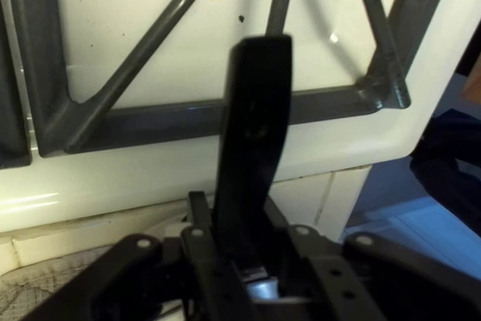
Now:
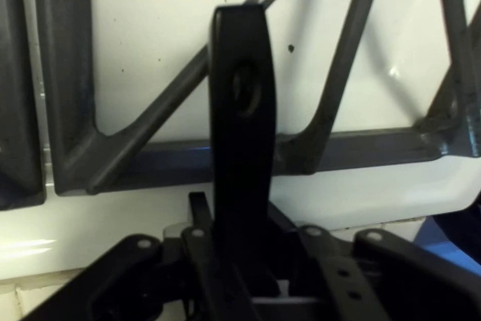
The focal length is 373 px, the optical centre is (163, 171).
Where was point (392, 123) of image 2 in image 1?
[337, 82]
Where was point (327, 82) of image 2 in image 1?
hidden
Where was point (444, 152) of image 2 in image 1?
[380, 106]
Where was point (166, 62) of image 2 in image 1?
[130, 36]
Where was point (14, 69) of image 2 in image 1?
out of view
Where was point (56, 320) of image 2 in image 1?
on the gripper
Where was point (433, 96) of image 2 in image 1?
[371, 56]
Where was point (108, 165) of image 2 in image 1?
[81, 128]
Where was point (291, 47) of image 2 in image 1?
[241, 17]
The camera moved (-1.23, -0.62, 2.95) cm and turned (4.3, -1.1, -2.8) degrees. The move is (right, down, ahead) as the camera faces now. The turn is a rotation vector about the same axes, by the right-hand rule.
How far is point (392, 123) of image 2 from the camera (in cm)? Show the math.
Match in image 1: (337, 82)
Lens distortion: small
With the camera's turn undone = (337, 82) rotated by (-4.3, 1.1, 2.8) degrees = (347, 119)
Disparity in x = 347 - 392 = -45 px
Pixels from centre = 347 - 163 = 184 px
Depth = (focal length × move right - pixels from centre × move ahead) / disparity = (373 × (-1.23) - 184 × 2.95) / (-45) = (-458.79 - 542.8) / (-45) = -1001.59 / (-45) = 22.3 cm
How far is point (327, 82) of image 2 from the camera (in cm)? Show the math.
Match in image 1: hidden, so can't triangulate
Estimated depth ≈ 15.3 cm
